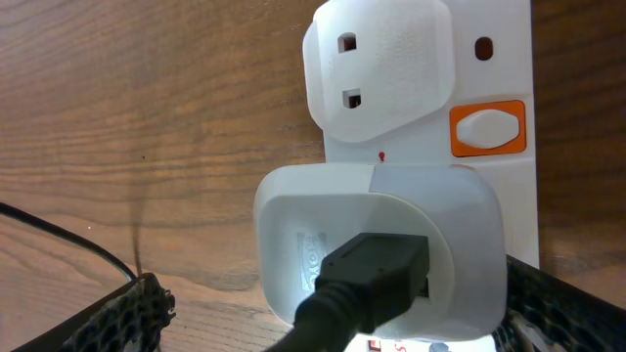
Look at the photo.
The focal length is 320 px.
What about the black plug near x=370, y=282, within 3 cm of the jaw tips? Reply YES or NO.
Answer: NO
